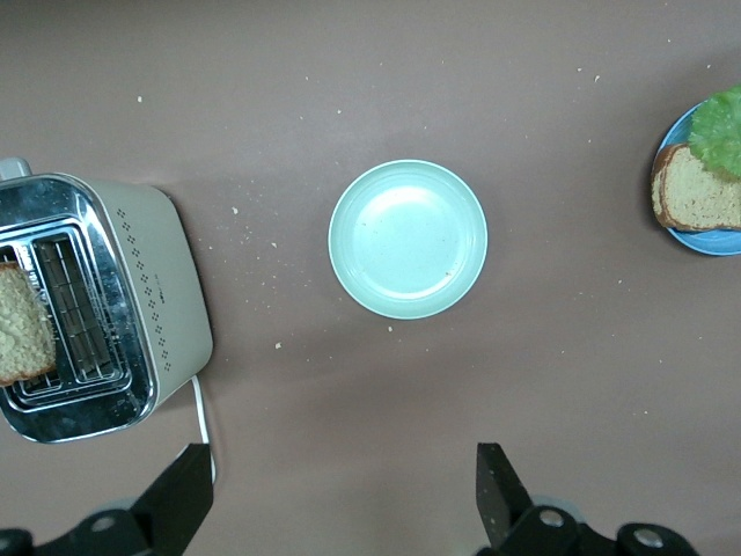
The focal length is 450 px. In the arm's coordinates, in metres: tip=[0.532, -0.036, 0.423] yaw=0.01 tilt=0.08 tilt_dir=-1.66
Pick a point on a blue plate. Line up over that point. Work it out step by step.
Blue plate: pixel (408, 226)
Spot straight below the gripper: (368, 275)
Gap right in the image ~ 0.052 m
Gap up in the image ~ 0.061 m
Image right, in the arm's axes = (cos(yaw), sin(yaw)) = (cos(0.01), sin(0.01)) = (1.000, 0.010)
Image up, in the arm's axes = (-sin(yaw), cos(yaw)) = (-0.010, 1.000)
Move = gap right * image right + gap up * image up = 0.052 * (1.000, 0.010) + 0.061 * (-0.010, 1.000) = (0.051, 0.062) m
New position = tip + move = (0.532, -0.036) + (0.051, 0.062) = (0.583, 0.026) m
Length of the move = sqrt(0.051**2 + 0.062**2) = 0.080 m
Lined up before the move (within 0.02 m)? 0.080 >= 0.02, so no
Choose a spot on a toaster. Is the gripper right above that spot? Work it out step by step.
Toaster: pixel (101, 248)
Spot straight below the gripper: (368, 275)
Gap right in the image ~ -0.235 m
Gap up in the image ~ 0.057 m
Image right, in the arm's axes = (cos(yaw), sin(yaw)) = (cos(0.01), sin(0.01)) = (1.000, 0.010)
Image up, in the arm's axes = (-sin(yaw), cos(yaw)) = (-0.010, 1.000)
Move = gap right * image right + gap up * image up = -0.235 * (1.000, 0.010) + 0.057 * (-0.010, 1.000) = (-0.236, 0.055) m
New position = tip + move = (0.532, -0.036) + (-0.236, 0.055) = (0.296, 0.019) m
Length of the move = sqrt((-0.236)**2 + 0.055**2) = 0.242 m
Lined up (within 0.02 m)? 0.242 >= 0.02, so no
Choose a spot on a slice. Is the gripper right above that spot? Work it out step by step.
Slice: pixel (27, 338)
Spot straight below the gripper: (368, 275)
Gap right in the image ~ -0.308 m
Gap up in the image ~ -0.022 m
Image right, in the arm's axes = (cos(yaw), sin(yaw)) = (cos(0.01), sin(0.01)) = (1.000, 0.010)
Image up, in the arm's axes = (-sin(yaw), cos(yaw)) = (-0.010, 1.000)
Move = gap right * image right + gap up * image up = -0.308 * (1.000, 0.010) + (-0.022) * (-0.010, 1.000) = (-0.308, -0.025) m
New position = tip + move = (0.532, -0.036) + (-0.308, -0.025) = (0.224, -0.061) m
Length of the move = sqrt((-0.308)**2 + (-0.025)**2) = 0.309 m
Lined up (within 0.02 m)? 0.309 >= 0.02, so no
